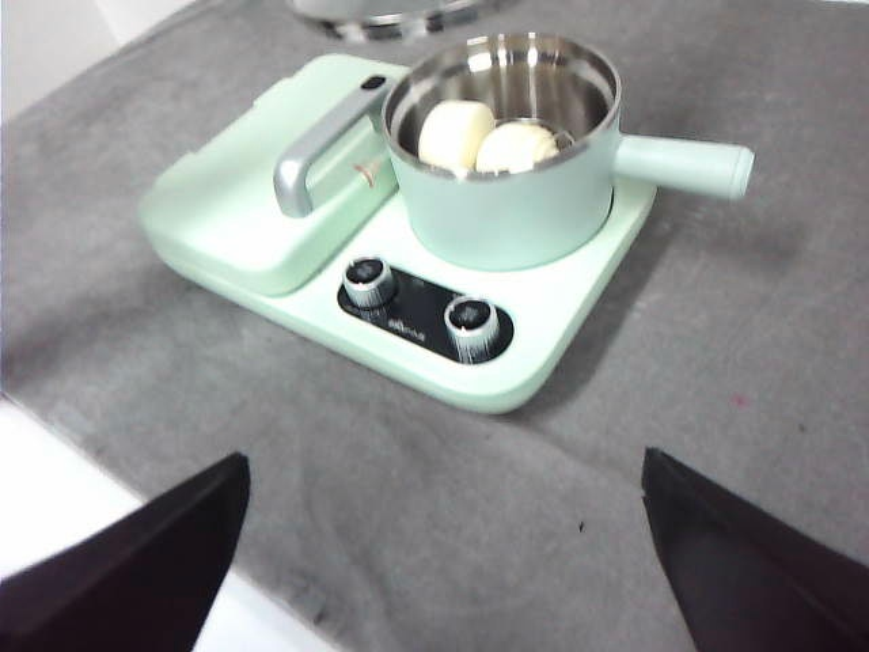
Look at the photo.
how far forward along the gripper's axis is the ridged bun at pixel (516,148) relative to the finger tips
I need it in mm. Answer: 312 millimetres
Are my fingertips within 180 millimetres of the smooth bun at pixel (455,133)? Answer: no
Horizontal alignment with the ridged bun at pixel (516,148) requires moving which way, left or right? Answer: right
